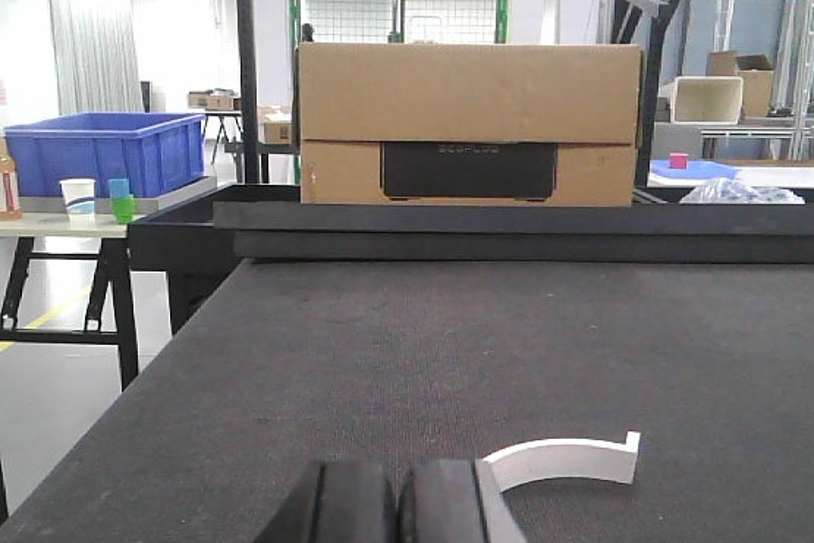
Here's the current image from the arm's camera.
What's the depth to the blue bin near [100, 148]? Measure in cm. Around 158.5cm.
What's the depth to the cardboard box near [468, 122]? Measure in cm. Around 99.4cm.
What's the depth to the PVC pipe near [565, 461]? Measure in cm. Around 46.1cm.
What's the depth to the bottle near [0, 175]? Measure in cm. Around 147.6cm.
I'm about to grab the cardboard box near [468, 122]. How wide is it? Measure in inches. Around 8.5in.
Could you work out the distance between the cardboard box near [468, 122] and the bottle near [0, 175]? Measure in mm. Around 1007mm.
